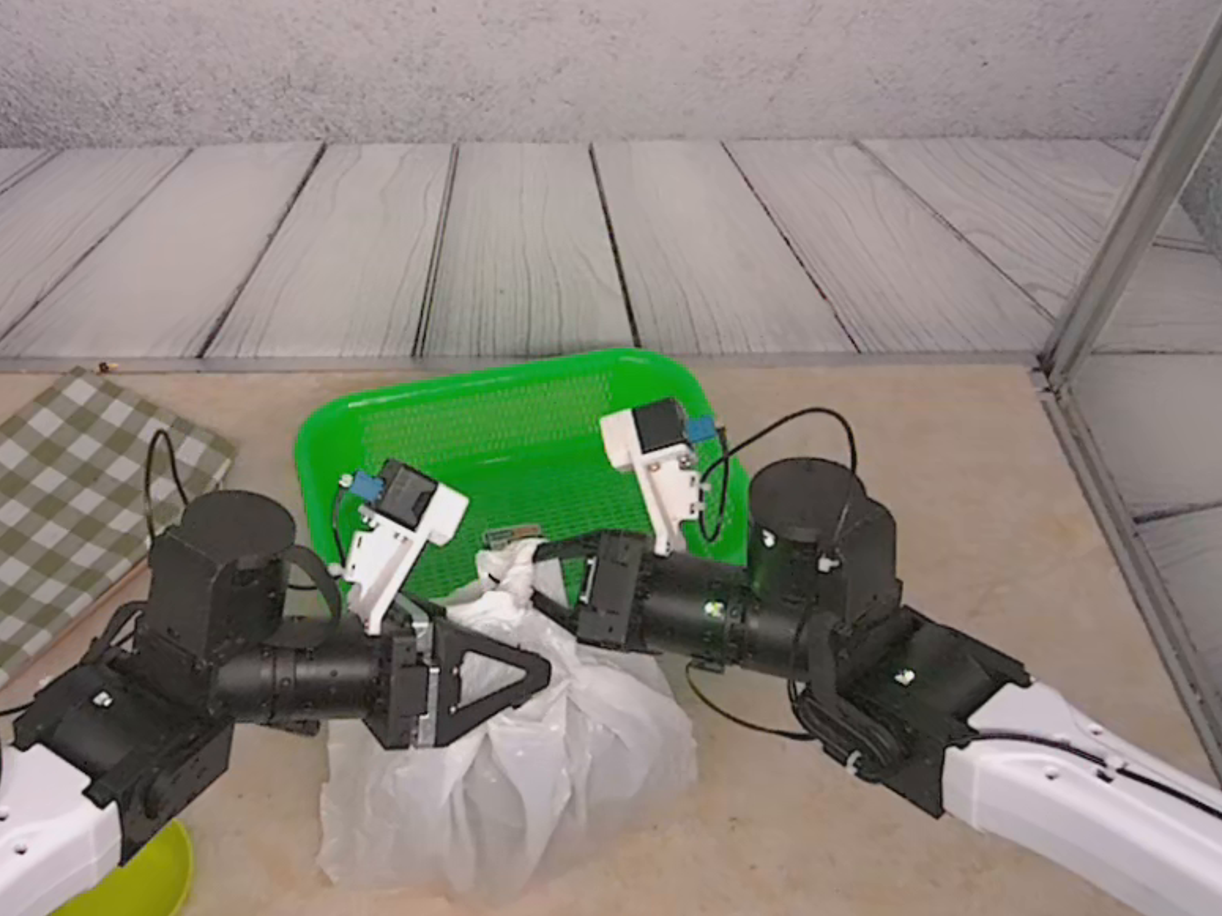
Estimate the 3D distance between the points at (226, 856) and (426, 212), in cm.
60.3
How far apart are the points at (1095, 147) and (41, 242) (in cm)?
98.9
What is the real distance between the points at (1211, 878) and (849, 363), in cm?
83.0
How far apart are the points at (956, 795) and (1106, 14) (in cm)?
74.8
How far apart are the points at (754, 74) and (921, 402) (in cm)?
39.9
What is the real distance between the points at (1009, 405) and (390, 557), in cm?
84.5
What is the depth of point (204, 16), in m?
0.991
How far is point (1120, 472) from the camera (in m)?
1.194
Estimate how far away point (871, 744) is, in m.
0.568
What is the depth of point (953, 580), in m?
1.049
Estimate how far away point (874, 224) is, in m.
1.152
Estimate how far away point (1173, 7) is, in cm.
97.8
